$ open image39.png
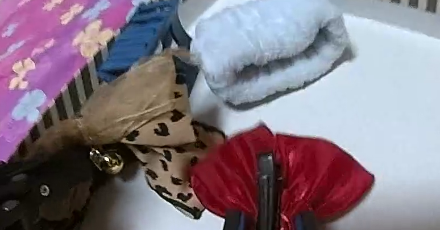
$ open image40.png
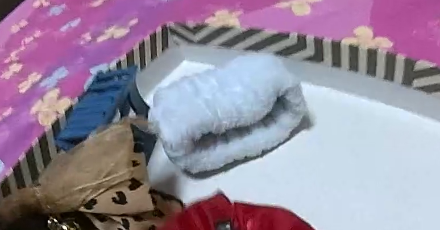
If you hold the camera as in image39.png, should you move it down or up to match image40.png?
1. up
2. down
1
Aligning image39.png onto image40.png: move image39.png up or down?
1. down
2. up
1
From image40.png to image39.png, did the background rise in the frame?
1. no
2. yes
2
